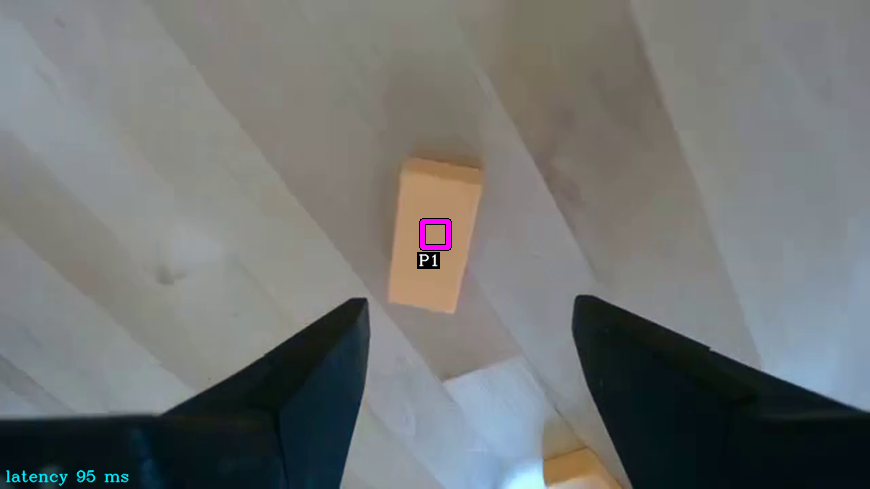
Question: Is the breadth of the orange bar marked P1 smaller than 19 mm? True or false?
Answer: false

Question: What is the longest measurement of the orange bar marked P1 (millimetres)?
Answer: Best guess, 62 mm.

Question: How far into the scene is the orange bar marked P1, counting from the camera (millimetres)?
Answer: 168 mm, roughly.

